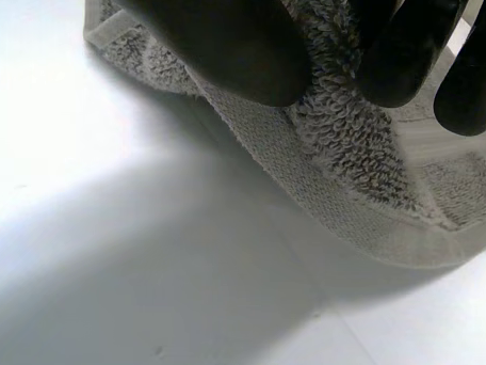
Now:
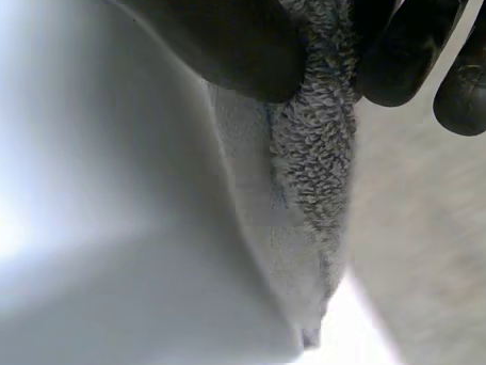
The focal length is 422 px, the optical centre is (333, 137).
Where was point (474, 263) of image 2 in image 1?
out of view
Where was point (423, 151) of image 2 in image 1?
out of view
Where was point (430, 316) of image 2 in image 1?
out of view
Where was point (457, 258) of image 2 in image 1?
out of view
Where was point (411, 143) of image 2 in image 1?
out of view
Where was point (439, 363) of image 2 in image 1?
out of view
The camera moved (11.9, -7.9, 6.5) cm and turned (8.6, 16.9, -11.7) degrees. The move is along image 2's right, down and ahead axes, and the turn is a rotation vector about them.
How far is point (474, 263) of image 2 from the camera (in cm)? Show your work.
In image 1: out of view, so can't triangulate
Depth by eye ≈ 53.9 cm
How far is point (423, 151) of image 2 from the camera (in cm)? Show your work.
In image 1: out of view, so can't triangulate
Depth by eye ≈ 56.1 cm
